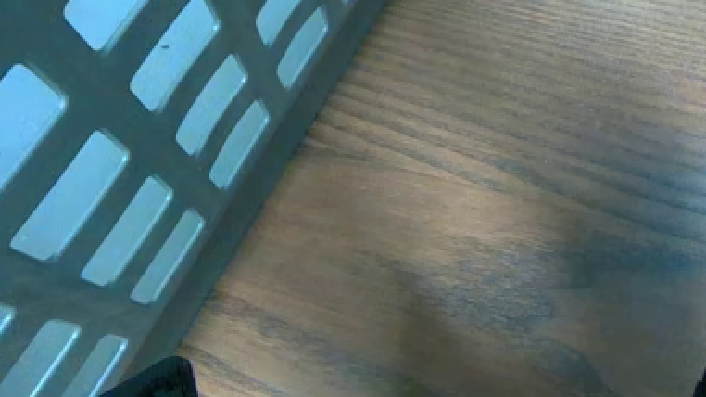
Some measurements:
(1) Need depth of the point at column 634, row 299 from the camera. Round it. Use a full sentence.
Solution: The point at column 634, row 299 appears at a camera distance of 7in.
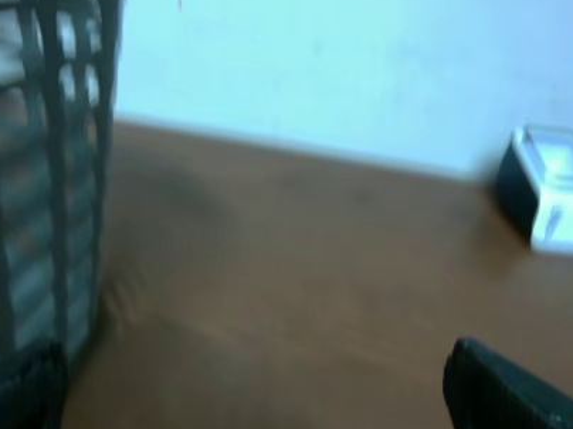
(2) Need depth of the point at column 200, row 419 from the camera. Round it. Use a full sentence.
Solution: The point at column 200, row 419 appears at a camera distance of 10in.
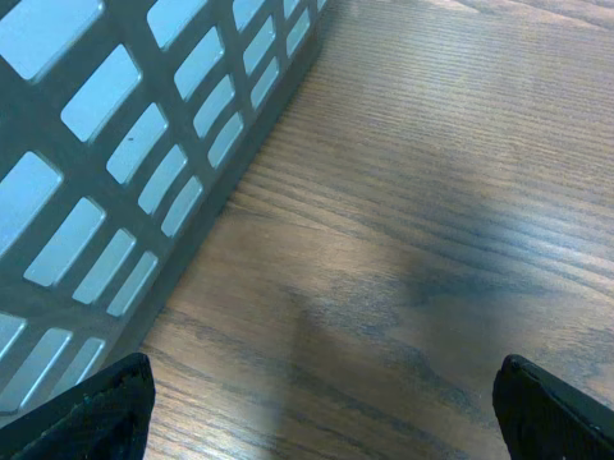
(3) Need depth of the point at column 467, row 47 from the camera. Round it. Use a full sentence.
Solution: The point at column 467, row 47 appears at a camera distance of 10in.
